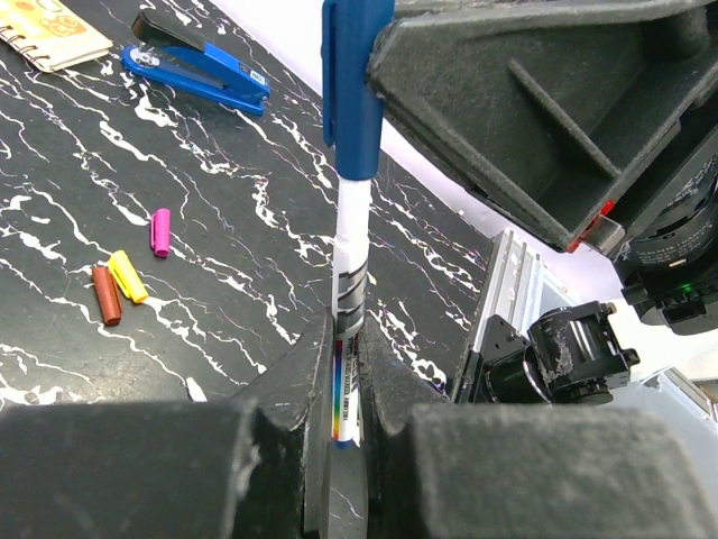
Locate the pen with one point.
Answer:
(350, 282)

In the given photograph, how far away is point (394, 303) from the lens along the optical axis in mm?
477

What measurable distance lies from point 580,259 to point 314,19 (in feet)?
1.73

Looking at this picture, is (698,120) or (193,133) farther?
(193,133)

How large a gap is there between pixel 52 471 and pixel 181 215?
389 millimetres

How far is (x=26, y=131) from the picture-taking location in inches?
13.88

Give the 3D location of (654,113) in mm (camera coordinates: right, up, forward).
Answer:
(84, 44, 120)

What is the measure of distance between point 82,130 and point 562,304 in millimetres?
652

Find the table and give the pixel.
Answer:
(226, 225)

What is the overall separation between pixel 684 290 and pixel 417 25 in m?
0.22

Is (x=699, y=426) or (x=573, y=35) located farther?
(x=699, y=426)

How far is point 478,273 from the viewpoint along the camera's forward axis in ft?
1.95

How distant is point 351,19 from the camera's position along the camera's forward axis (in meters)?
0.09

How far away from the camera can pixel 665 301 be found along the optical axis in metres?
0.23

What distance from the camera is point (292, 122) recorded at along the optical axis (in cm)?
54.5

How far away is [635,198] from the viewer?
137 millimetres

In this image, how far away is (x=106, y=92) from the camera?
41.6 cm

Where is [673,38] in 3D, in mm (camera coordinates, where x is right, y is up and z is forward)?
(84, 61, 114)

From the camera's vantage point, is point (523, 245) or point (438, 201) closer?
point (438, 201)
